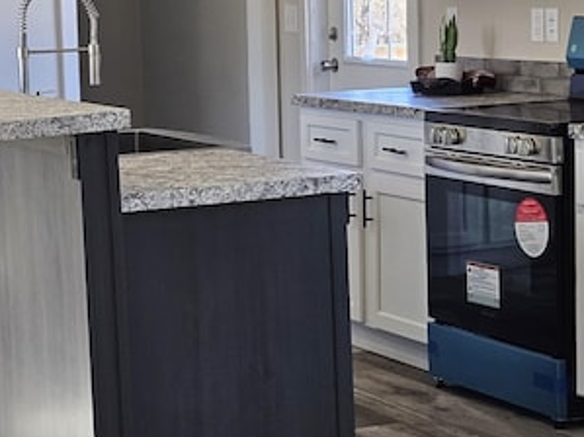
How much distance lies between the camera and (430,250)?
5647 mm

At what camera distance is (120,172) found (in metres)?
4.01

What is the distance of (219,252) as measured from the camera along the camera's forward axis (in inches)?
156

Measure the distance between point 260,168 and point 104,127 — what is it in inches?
22.1

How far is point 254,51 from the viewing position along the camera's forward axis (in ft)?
26.7

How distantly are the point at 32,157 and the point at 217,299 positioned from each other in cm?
51

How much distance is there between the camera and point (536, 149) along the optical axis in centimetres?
508

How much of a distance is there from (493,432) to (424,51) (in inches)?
86.1

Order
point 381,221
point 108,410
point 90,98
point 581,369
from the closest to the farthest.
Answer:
point 108,410, point 581,369, point 381,221, point 90,98

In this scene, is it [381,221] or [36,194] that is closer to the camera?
[36,194]

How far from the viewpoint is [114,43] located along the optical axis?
933 cm

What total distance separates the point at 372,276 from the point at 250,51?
2292 millimetres

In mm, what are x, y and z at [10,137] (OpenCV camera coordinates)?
(-553, -159, 3562)

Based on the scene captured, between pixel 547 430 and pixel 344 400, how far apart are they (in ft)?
3.95

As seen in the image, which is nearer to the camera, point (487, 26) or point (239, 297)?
point (239, 297)

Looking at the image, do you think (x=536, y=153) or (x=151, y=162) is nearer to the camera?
(x=151, y=162)

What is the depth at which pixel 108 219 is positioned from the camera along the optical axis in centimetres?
374

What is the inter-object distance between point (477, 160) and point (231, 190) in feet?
5.26

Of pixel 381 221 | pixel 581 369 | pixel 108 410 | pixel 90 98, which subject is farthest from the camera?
pixel 90 98

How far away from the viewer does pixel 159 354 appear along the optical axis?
12.9 ft

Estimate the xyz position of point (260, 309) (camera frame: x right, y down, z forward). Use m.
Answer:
(-0.07, 0.20, 4.02)

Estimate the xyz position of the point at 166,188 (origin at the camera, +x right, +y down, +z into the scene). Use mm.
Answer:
(-265, -64, 3853)

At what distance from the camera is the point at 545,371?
515 cm
